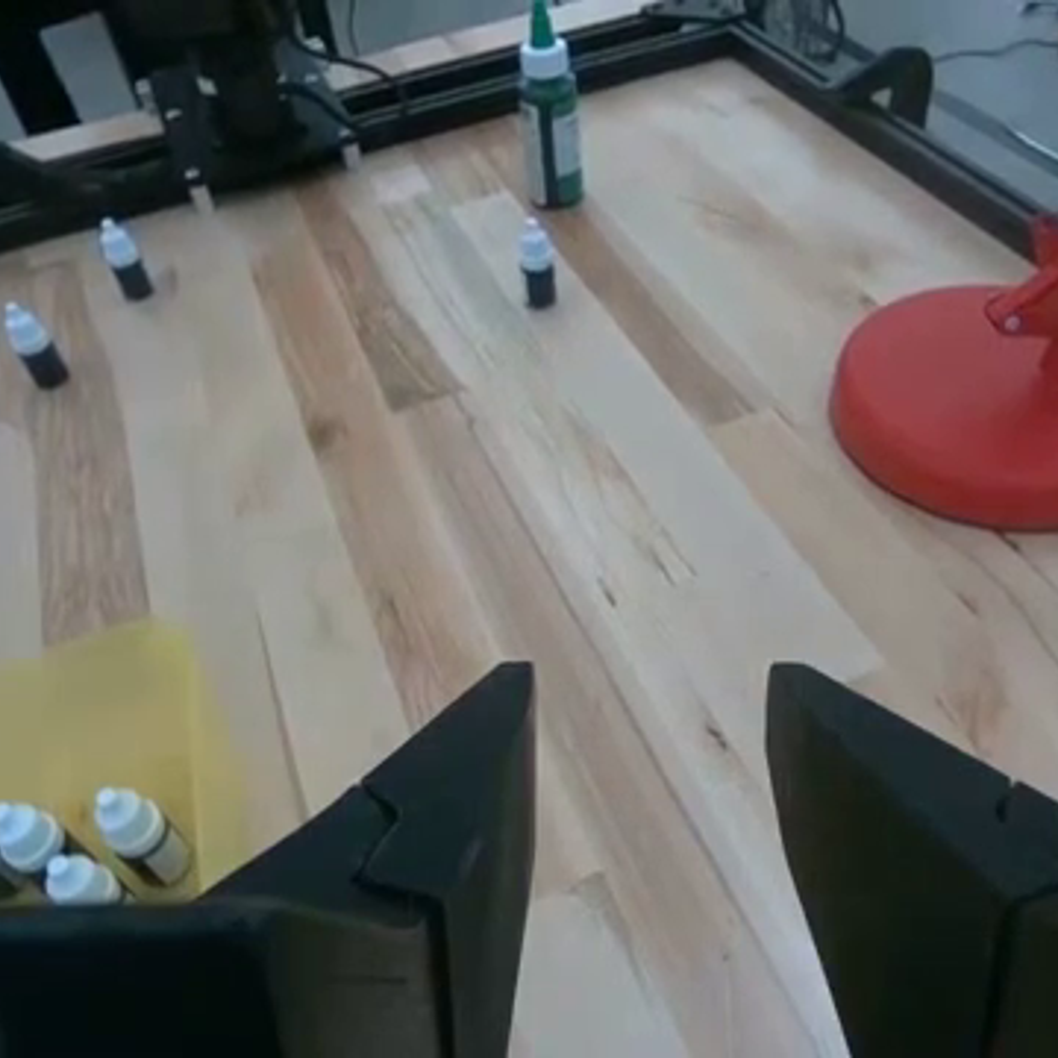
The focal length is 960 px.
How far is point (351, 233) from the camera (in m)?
0.614
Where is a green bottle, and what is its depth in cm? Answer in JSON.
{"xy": [548, 83], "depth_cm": 56.4}
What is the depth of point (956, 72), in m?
2.725
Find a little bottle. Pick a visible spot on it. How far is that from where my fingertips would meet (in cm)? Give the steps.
Where the fingertips would meet: at (654, 696), depth: about 10.9 cm
Little bottle: at (142, 839), depth: about 30.8 cm
Forward = object depth - fingertip depth = 30.8 - 10.9 = 19.9 cm
Right of the fingertips: about -14.6 cm
Down from the fingertips: about 8.0 cm
Distance = sqrt(forward^2 + right^2 + down^2) = sqrt(19.9^2 + (-14.6)^2 + 8.0^2) = 25.9 cm
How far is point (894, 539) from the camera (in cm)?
40.3
